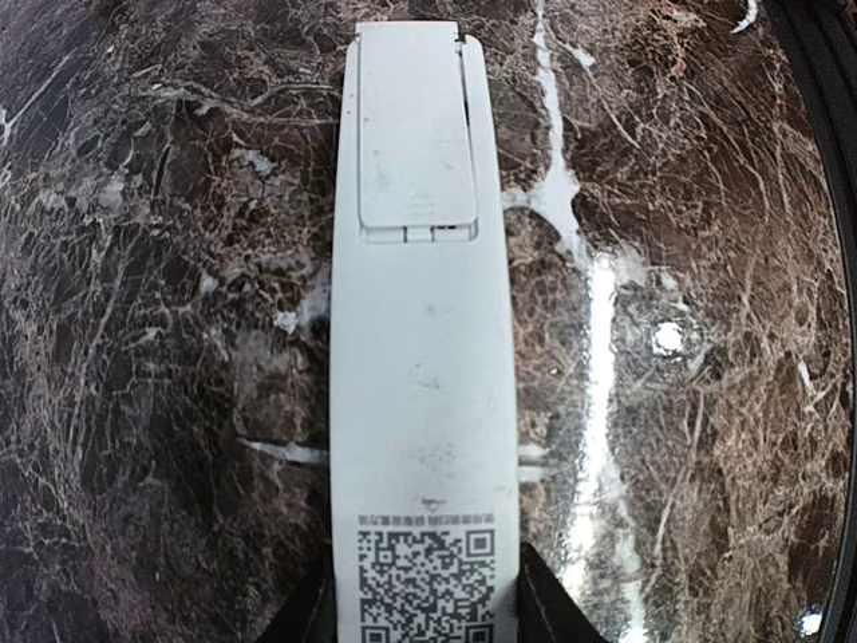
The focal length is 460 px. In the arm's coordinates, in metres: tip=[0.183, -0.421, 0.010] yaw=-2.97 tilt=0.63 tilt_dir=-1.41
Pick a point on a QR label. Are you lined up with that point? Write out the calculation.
QR label: pixel (426, 582)
Going straight down, the gripper lands at: (428, 562)
Gap right in the picture ≈ 0.000 m
Gap up in the picture ≈ 0.003 m
Picture right, in the arm's axes = (cos(yaw), sin(yaw)) = (cos(-2.97), sin(-2.97)) = (-0.985, -0.171)
Picture up, in the arm's axes = (-sin(yaw), cos(yaw)) = (0.171, -0.985)
Move = gap right × picture right + gap up × picture up = 0.000 × (-0.985, -0.171) + 0.003 × (0.171, -0.985) = (0.001, -0.003) m
Target = tip + move = (0.183, -0.421) + (0.001, -0.003) = (0.184, -0.424) m
Length of the move = √(0.001² + (-0.003)²) = 0.003 m
Lined up (within 0.02 m)? 0.003 < 0.02, so yes
